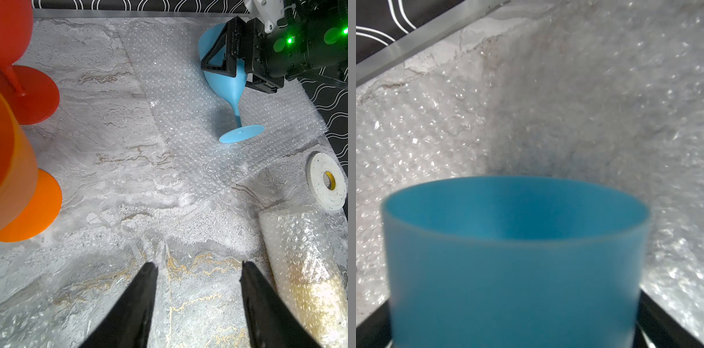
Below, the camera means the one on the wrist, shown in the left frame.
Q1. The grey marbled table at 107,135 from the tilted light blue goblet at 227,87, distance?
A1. 19.7 cm

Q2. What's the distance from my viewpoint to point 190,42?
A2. 36.9 cm

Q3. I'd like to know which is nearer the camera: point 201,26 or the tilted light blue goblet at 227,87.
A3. The tilted light blue goblet at 227,87

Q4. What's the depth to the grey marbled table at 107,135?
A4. 28.2 cm

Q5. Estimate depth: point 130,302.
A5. 7.4 cm

